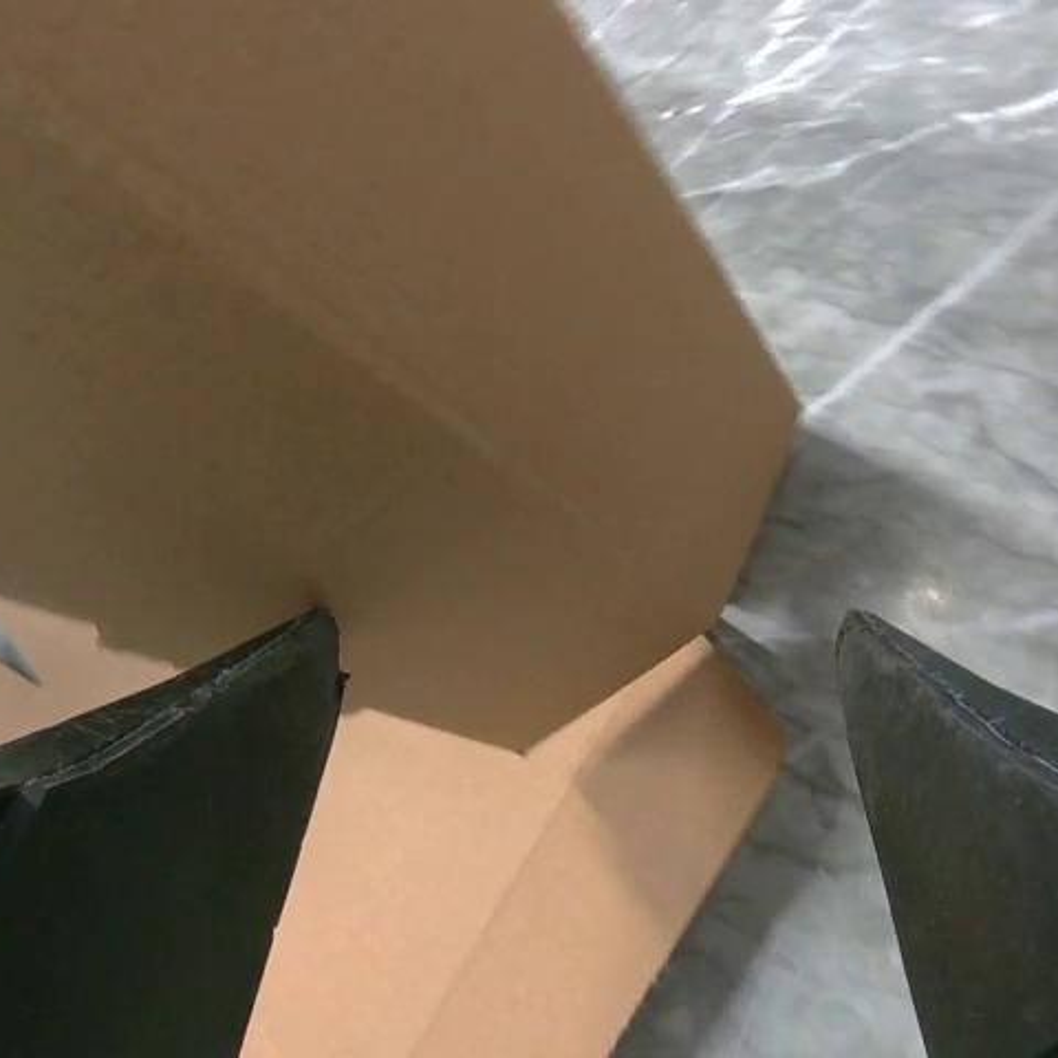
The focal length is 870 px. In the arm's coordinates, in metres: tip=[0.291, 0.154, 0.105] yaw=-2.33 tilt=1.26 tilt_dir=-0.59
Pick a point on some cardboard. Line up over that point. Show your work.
Cardboard: at (490, 902)
Spot straight below the gripper: (763, 701)
Offset right in the image ~ -0.081 m
Offset up in the image ~ -0.052 m
Image right, in the arm's axes = (cos(yaw), sin(yaw)) = (cos(-2.33), sin(-2.33)) = (-0.688, -0.725)
Image up, in the arm's axes = (-sin(yaw), cos(yaw)) = (0.725, -0.688)
Move = offset right * image right + offset up * image up = -0.081 * (-0.688, -0.725) + (-0.052) * (0.725, -0.688) = (0.018, 0.095) m
Goal = tip + move = (0.291, 0.154) + (0.018, 0.095) = (0.309, 0.249) m
Length of the move = sqrt(0.018**2 + 0.095**2) = 0.097 m
Already lined up (within 0.02 m)? 0.097 >= 0.02, so no
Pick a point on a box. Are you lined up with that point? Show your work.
Box: at (327, 303)
Spot straight below the gripper: (763, 701)
Offset right in the image ~ 0.000 m
Offset up in the image ~ 0.028 m
Image right, in the arm's axes = (cos(yaw), sin(yaw)) = (cos(-2.33), sin(-2.33)) = (-0.688, -0.725)
Image up, in the arm's axes = (-sin(yaw), cos(yaw)) = (0.725, -0.688)
Move = offset right * image right + offset up * image up = 0.000 * (-0.688, -0.725) + 0.028 * (0.725, -0.688) = (0.020, -0.019) m
Goal = tip + move = (0.291, 0.154) + (0.020, -0.019) = (0.311, 0.135) m
Length of the move = sqrt(0.020**2 + (-0.019)**2) = 0.028 m
Lined up (within 0.02 m)? 0.028 >= 0.02, so no
